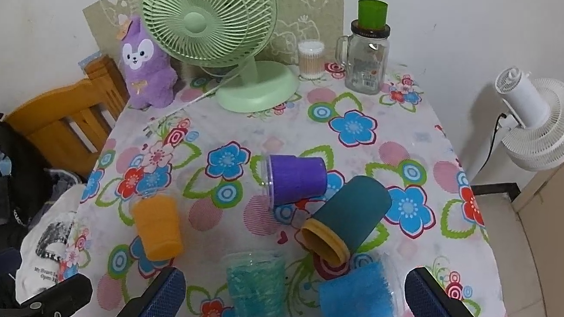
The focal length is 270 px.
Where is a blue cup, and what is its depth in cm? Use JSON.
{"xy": [357, 298], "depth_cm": 24.0}
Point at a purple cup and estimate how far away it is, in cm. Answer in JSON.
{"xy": [297, 178], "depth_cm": 32.7}
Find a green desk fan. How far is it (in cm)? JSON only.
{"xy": [211, 12], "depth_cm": 27.9}
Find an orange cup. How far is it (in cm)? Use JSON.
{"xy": [158, 227], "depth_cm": 30.8}
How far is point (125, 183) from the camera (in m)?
0.421
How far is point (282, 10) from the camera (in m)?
0.466
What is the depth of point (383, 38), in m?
0.388
